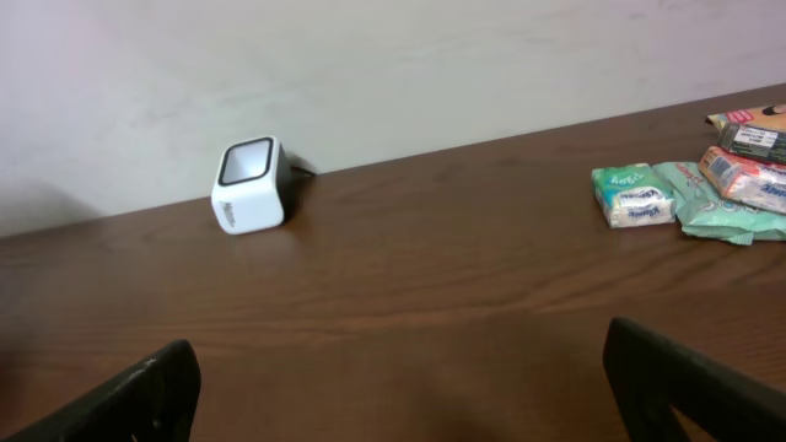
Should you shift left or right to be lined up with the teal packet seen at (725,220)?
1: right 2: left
1

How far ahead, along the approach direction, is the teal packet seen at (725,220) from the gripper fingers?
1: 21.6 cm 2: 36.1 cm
1

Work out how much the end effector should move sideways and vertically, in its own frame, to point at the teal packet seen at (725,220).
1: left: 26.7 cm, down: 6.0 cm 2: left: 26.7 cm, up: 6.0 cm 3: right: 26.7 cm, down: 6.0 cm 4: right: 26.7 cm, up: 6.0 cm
3

